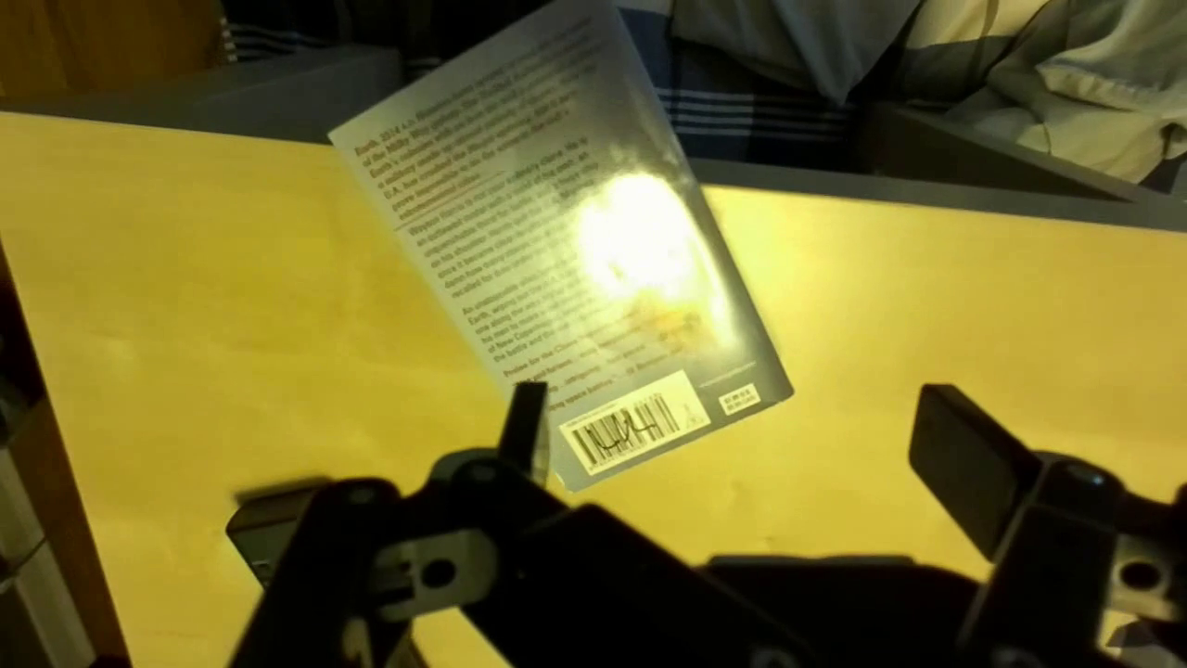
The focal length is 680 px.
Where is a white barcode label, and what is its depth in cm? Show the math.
Location: (653, 414)
Edges: (574, 451), (697, 396)
Span in pixels = √((697 - 574)² + (451 - 396)²) = 135 px
Actual span ≈ 5.8 cm
Depth = focal length × actual span / span in pixels = 680 × 5.8 / 135 = 29.2 cm
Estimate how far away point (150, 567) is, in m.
0.363
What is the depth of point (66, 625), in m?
1.708
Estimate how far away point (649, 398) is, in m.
0.282
